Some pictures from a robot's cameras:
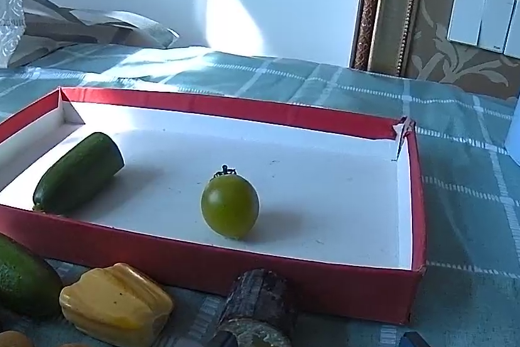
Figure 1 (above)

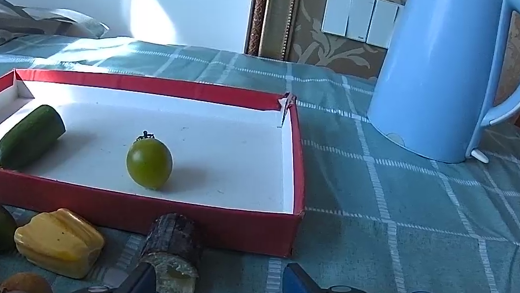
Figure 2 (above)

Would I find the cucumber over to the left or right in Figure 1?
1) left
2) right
1)

